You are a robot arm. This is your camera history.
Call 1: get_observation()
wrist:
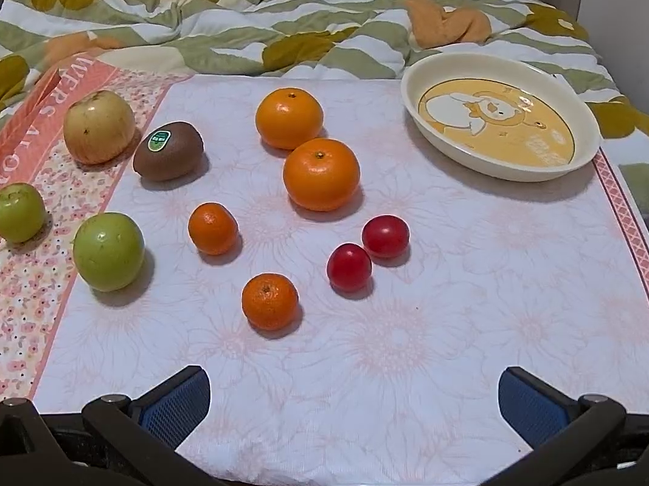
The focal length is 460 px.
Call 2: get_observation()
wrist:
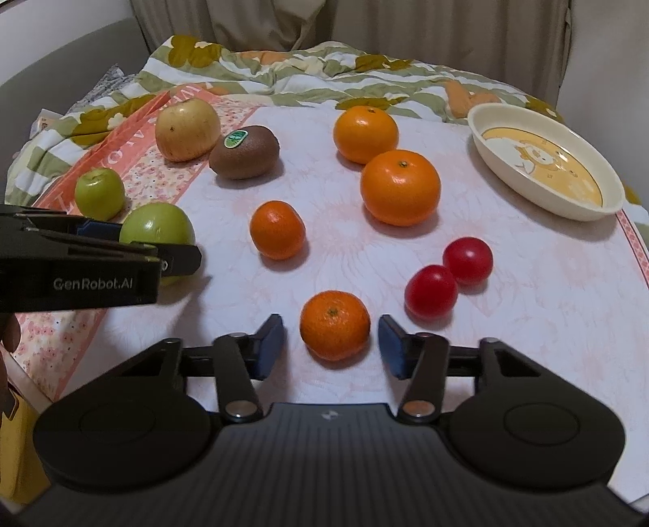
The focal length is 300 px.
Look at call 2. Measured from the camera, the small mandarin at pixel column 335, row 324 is fourteen centimetres away.
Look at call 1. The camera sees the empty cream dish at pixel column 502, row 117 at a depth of forty-four centimetres.
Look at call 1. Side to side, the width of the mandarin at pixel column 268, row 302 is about four centimetres.
